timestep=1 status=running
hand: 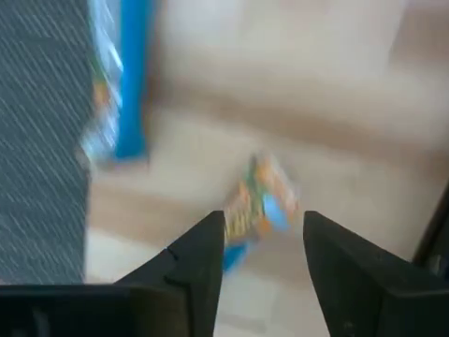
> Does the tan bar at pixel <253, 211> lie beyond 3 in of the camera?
Yes
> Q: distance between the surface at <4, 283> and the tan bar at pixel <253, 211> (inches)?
8.1 in or so.
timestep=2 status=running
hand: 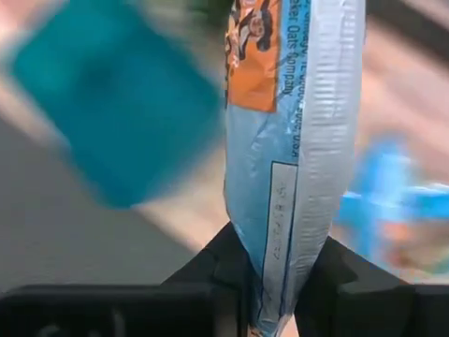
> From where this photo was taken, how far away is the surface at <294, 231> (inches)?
It's 2.4 in away.
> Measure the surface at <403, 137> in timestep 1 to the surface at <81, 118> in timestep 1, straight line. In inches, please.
That's roughly 7.5 in.
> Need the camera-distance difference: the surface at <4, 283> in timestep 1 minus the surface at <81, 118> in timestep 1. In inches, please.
Around 1.9 in deeper.
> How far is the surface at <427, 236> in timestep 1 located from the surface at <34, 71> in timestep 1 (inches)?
Straight line: 10.2 in.
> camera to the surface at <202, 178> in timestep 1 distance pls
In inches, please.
It's roughly 7.5 in from the lens.
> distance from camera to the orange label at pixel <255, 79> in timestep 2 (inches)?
Maybe 2.2 in.
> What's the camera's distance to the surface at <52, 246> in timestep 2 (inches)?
I'd estimate 12.4 in.
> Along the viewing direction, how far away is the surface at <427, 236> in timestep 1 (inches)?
Maybe 7.0 in.
